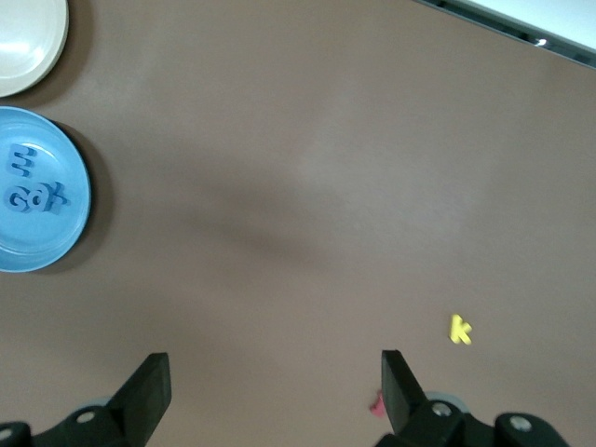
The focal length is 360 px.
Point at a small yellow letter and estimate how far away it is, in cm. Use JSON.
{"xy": [461, 329], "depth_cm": 42.9}
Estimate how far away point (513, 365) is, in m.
0.43
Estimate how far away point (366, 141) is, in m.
0.42
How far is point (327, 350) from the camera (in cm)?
44.6
